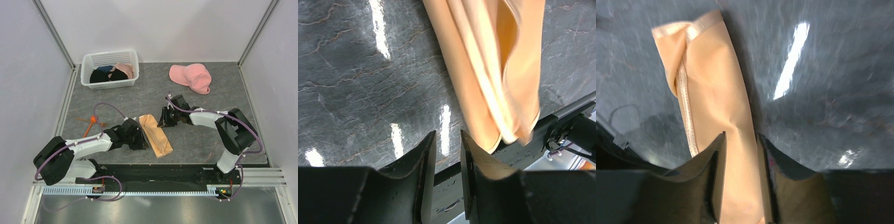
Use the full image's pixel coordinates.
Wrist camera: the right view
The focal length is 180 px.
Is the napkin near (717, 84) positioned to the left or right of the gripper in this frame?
left
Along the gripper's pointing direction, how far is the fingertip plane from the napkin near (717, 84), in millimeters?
41 millimeters
